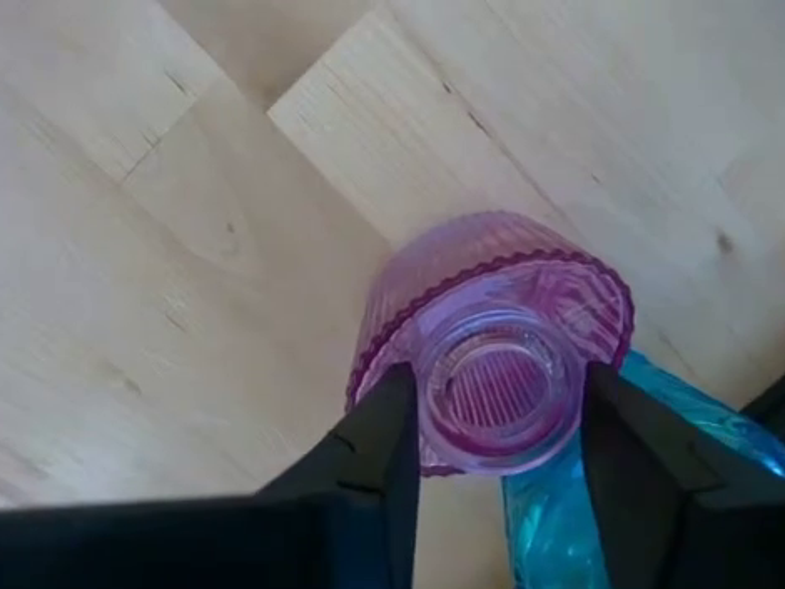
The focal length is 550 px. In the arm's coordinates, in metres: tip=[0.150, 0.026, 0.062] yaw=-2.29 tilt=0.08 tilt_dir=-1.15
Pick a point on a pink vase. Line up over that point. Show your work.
Pink vase: at (491, 354)
Going straight down, the gripper lands at: (508, 388)
Error right in the picture ≈ -0.003 m
Error up in the picture ≈ 0.007 m
Picture right, in the arm's axes = (cos(yaw), sin(yaw)) = (cos(-2.29), sin(-2.29)) = (-0.659, -0.752)
Picture up, in the arm's axes = (-sin(yaw), cos(yaw)) = (0.752, -0.659)
Move = error right * picture right + error up * picture up = -0.003 * (-0.659, -0.752) + 0.007 * (0.752, -0.659) = (0.007, -0.002) m
Goal = tip + move = (0.150, 0.026) + (0.007, -0.002) = (0.157, 0.024) m
Distance to move = sqrt(0.007^2 + (-0.002)^2) = 0.007 m
Already lined up (within 0.02 m)? 0.007 < 0.02, so yes
